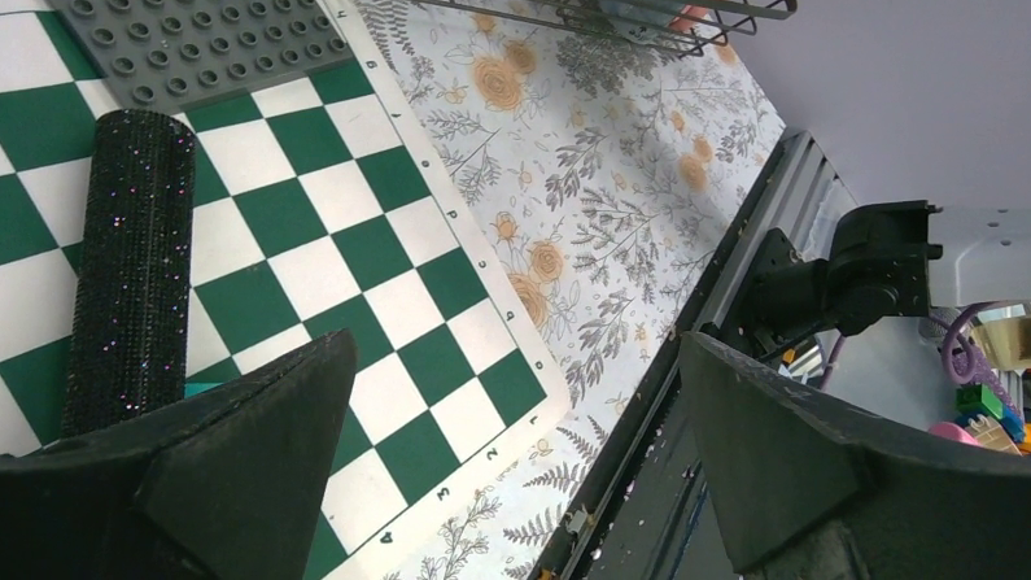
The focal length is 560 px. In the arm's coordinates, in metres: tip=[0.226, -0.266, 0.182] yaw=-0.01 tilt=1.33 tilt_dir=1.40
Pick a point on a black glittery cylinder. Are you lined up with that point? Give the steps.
Black glittery cylinder: at (127, 365)
Going straight down, the gripper lands at: (328, 424)
Error right in the picture ~ -0.088 m
Error up in the picture ~ 0.009 m
Picture right, in the arm's axes = (cos(yaw), sin(yaw)) = (cos(-0.01), sin(-0.01)) = (1.000, -0.010)
Picture up, in the arm's axes = (-sin(yaw), cos(yaw)) = (0.010, 1.000)
Move = error right * picture right + error up * picture up = -0.088 * (1.000, -0.010) + 0.009 * (0.010, 1.000) = (-0.088, 0.010) m
Target = tip + move = (0.226, -0.266) + (-0.088, 0.010) = (0.138, -0.256) m
Length of the move = sqrt((-0.088)**2 + 0.010**2) = 0.089 m
Lined up (within 0.02 m)? 0.089 >= 0.02, so no
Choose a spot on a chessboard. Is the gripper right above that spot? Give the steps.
Chessboard: at (341, 243)
Going straight down, the gripper lands at: (328, 424)
Error right in the picture ~ -0.008 m (measured in the arm's xy plane; from this camera angle, the point appears right of the landing spot)
Error up in the picture ~ 0.098 m
Picture right, in the arm's axes = (cos(yaw), sin(yaw)) = (cos(-0.01), sin(-0.01)) = (1.000, -0.010)
Picture up, in the arm's axes = (-sin(yaw), cos(yaw)) = (0.010, 1.000)
Move = error right * picture right + error up * picture up = -0.008 * (1.000, -0.010) + 0.098 * (0.010, 1.000) = (-0.007, 0.098) m
Target = tip + move = (0.226, -0.266) + (-0.007, 0.098) = (0.219, -0.168) m
Length of the move = sqrt((-0.007)**2 + 0.098**2) = 0.098 m
Lined up (within 0.02 m)? 0.098 >= 0.02, so no
